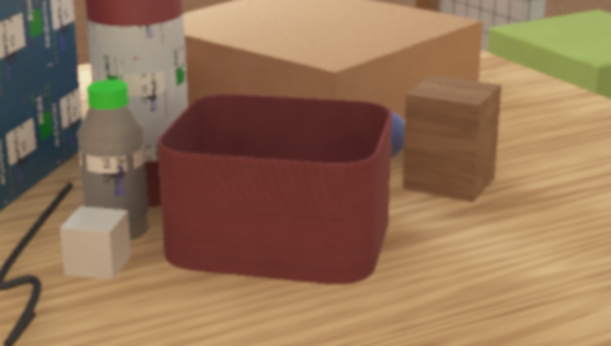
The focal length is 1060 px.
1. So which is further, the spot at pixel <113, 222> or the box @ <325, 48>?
The box @ <325, 48>.
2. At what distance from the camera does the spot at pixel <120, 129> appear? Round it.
76cm.
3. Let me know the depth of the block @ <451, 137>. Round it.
84cm.
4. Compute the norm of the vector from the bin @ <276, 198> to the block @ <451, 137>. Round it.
19cm.
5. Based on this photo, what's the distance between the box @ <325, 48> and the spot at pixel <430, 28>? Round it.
12cm.
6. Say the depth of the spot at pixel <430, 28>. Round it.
105cm.
